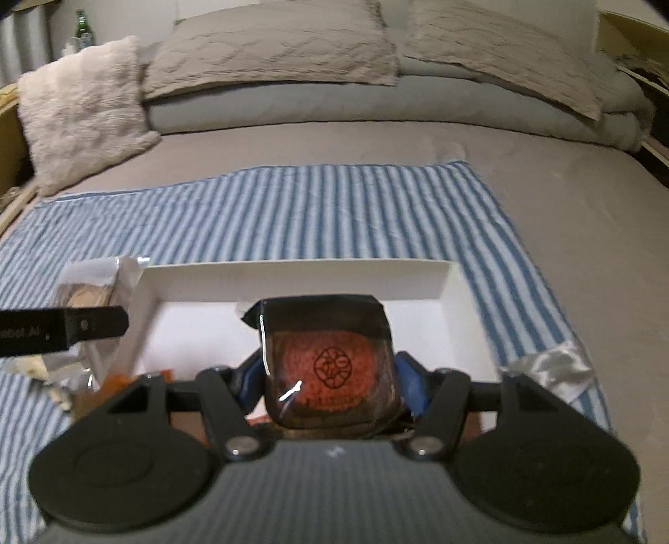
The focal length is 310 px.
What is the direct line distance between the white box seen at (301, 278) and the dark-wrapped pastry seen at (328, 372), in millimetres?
178
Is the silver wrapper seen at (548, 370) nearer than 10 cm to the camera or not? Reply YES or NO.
NO
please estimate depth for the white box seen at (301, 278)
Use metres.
0.286
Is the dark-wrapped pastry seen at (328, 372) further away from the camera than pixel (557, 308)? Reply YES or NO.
NO
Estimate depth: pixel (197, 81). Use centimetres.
61.3
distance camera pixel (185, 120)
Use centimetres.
68.4
